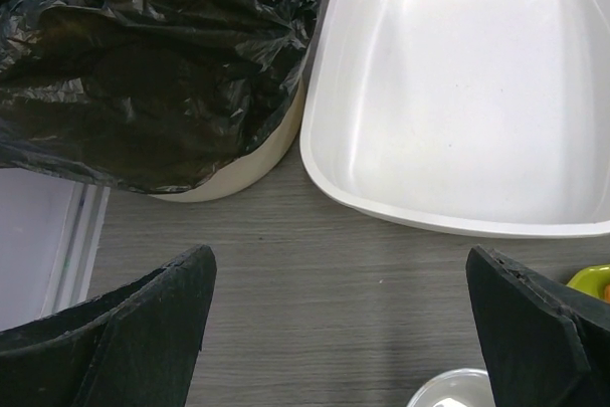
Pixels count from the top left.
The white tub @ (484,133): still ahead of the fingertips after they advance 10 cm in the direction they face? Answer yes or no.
yes
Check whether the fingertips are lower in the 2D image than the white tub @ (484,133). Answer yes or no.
yes
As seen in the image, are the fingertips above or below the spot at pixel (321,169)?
below
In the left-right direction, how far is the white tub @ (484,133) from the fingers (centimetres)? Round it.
right: 13
